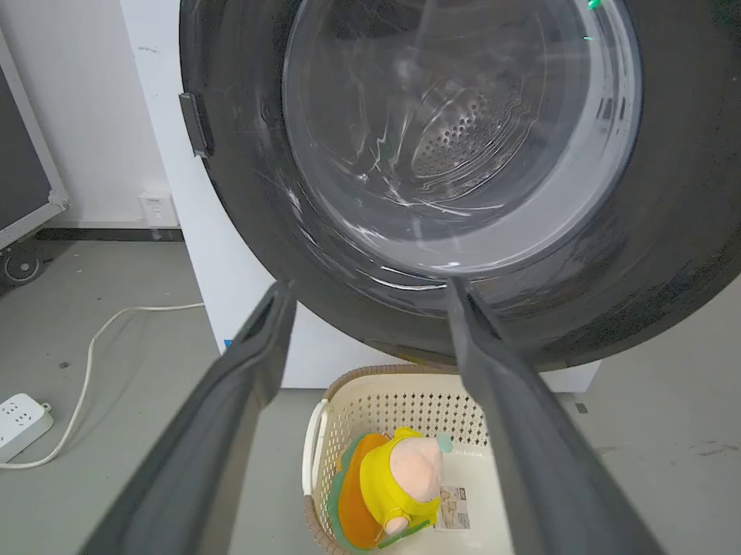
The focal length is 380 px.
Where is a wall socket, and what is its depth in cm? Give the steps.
Pixel: (156, 199)
Edges: (153, 191), (163, 227)
Size in pixels = √((163 − 153)² + (227 − 191)²) = 37 px
Actual size ≈ 10.7 cm
Distance from the camera = focal length × actual size ÷ size in pixels = 380 × 10.7 ÷ 37 = 109.9 cm
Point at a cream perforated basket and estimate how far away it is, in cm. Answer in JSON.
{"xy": [382, 398], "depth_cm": 53.8}
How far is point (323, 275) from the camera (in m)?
0.455
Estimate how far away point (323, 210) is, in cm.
45.5
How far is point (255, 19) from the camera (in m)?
0.341
